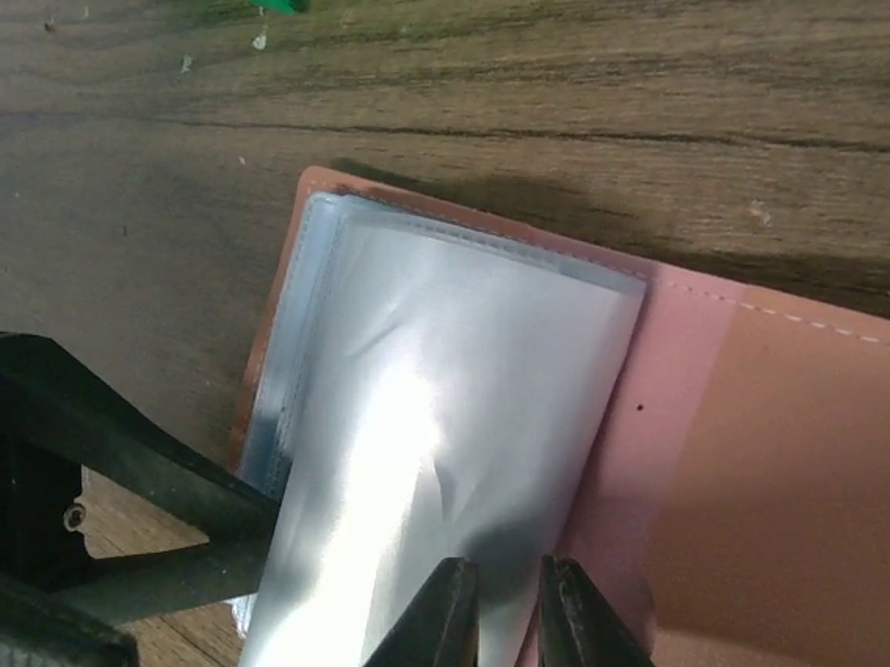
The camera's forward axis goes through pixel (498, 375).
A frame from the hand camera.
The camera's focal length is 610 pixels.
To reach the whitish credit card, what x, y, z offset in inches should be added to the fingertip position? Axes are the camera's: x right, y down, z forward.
(-0.3, -1.1, 0.0)

